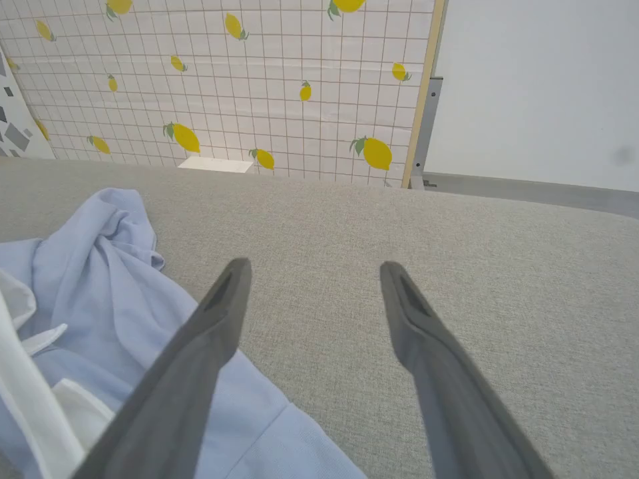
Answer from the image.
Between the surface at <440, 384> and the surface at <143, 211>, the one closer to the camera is the surface at <440, 384>.
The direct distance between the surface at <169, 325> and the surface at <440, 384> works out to 8.5 inches.
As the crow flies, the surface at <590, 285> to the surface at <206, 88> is 37.0 inches.
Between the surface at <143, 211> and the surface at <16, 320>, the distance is 6.4 inches.
